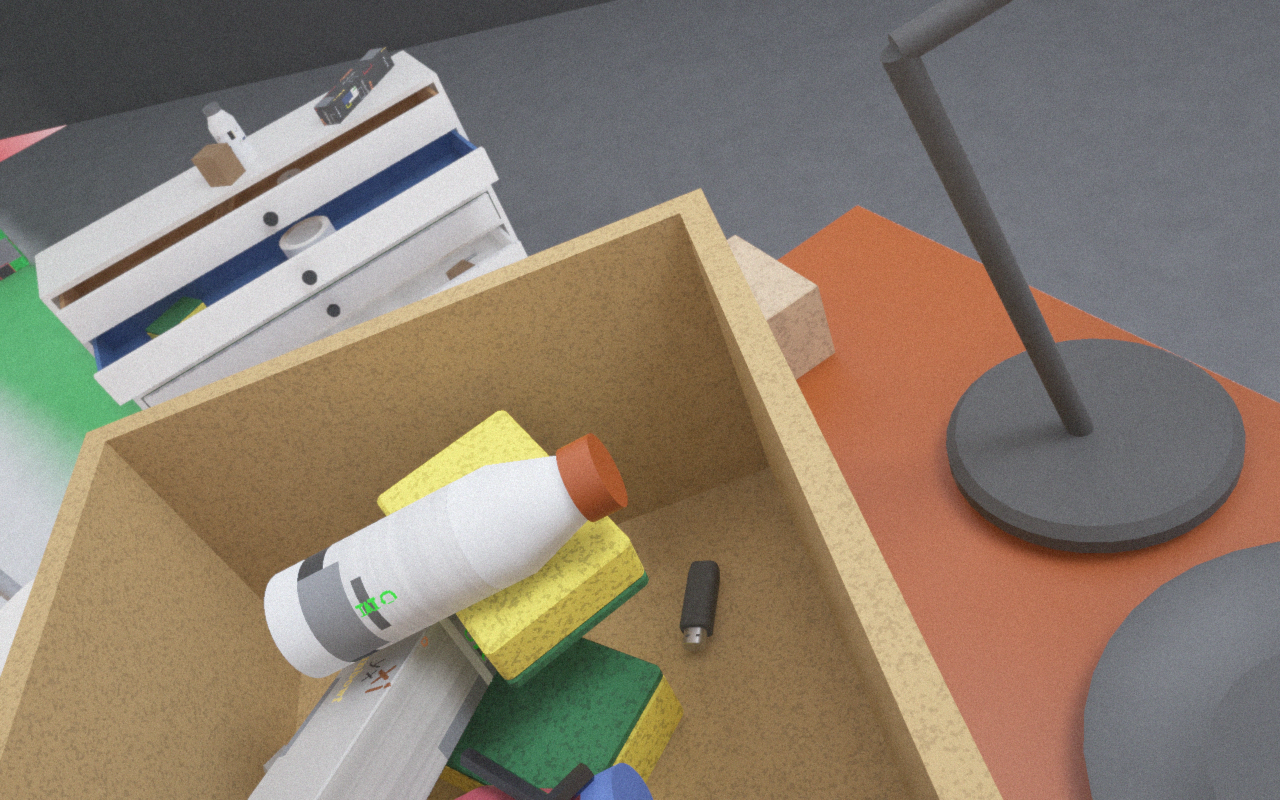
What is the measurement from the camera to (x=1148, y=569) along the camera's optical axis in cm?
43.4

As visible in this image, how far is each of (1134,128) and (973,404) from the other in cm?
159.9

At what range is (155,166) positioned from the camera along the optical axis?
3355 mm

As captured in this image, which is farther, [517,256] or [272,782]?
[517,256]

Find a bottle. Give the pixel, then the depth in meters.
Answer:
[438,556], 0.360 meters

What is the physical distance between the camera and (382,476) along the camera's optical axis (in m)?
0.495

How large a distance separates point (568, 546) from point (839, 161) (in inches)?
71.60

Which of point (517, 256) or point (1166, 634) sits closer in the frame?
point (1166, 634)

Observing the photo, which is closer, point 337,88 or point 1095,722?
point 1095,722

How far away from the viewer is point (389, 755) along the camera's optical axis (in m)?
0.368

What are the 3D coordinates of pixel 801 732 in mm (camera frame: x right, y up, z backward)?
(68, -141, -429)

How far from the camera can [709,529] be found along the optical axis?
52.4cm

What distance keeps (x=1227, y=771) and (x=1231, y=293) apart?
1338 millimetres

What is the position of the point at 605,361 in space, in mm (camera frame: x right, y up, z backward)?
(-16, 18, -476)

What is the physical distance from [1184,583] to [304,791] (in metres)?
0.346

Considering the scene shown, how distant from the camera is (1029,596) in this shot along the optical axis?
44.3 cm

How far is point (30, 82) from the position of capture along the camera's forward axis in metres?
3.903

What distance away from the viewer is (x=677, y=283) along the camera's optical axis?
45.6cm
